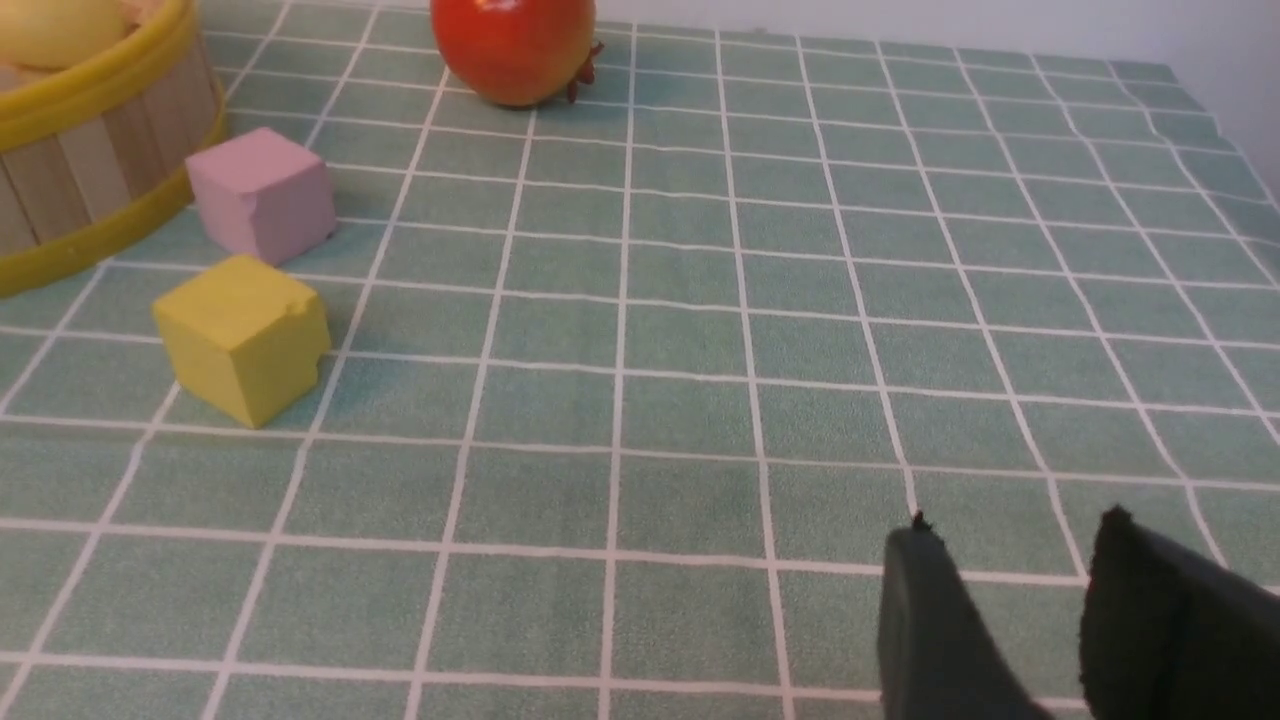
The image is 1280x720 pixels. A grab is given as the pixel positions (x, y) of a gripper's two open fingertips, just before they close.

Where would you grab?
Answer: [[126, 421], [347, 301]]

